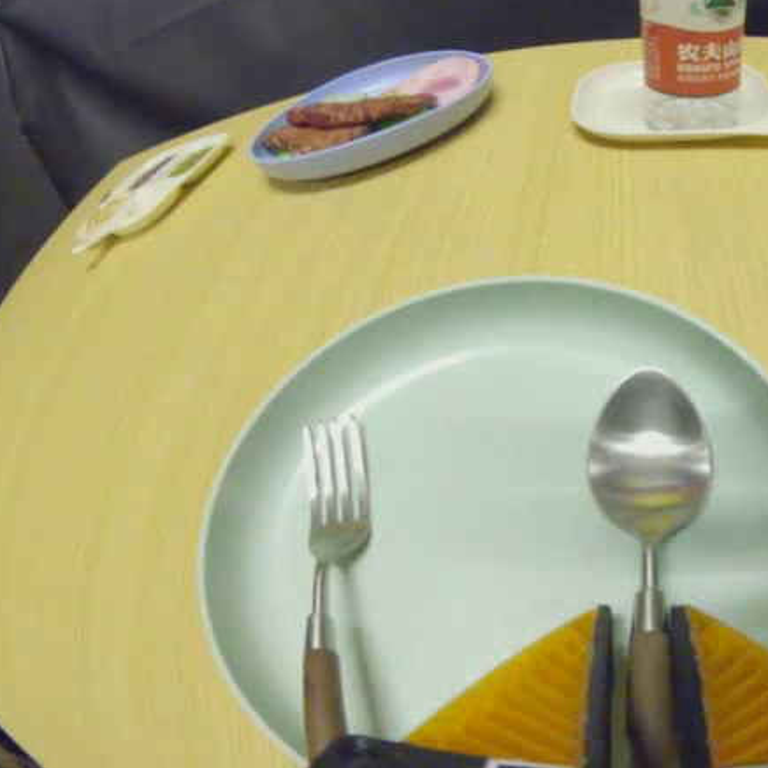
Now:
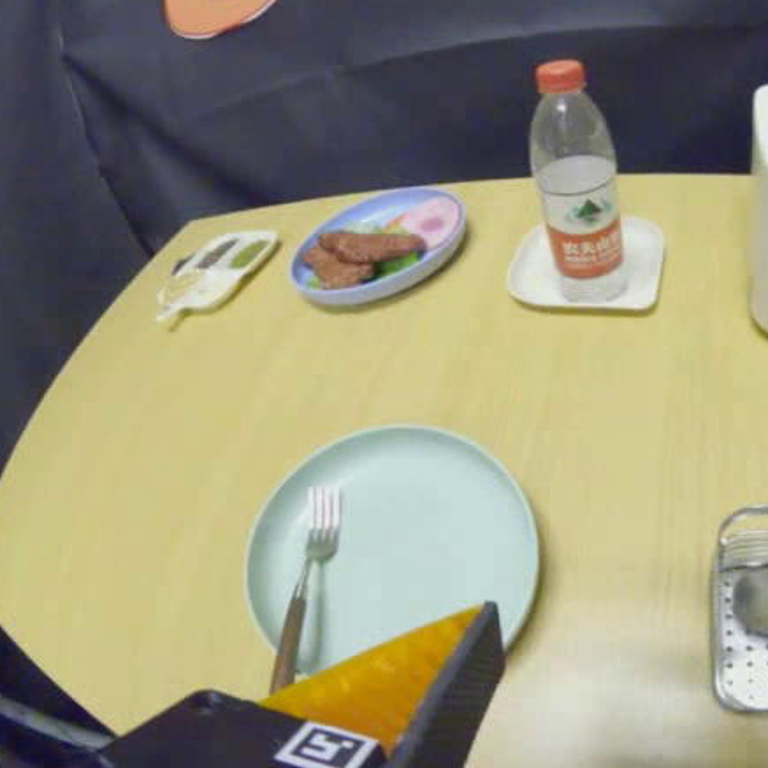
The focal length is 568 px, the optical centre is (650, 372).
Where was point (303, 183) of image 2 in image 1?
[258, 95]
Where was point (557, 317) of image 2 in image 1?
[653, 151]
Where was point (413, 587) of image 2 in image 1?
[561, 575]
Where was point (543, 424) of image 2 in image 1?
[703, 271]
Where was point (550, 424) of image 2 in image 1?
[715, 270]
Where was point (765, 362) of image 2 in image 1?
out of view
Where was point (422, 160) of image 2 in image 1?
[403, 53]
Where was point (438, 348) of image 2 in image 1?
[489, 200]
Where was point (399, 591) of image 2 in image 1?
[532, 587]
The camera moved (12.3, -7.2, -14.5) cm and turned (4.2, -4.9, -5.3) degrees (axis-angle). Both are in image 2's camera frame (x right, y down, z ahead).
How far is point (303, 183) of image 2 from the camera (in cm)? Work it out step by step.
Same point in image 1: (258, 95)
Lens distortion: too large to triangulate
Depth by eye: about 74.7 cm
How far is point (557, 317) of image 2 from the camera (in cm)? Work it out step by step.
Same point in image 1: (653, 151)
Lens distortion: too large to triangulate
Depth by eye: about 47.0 cm
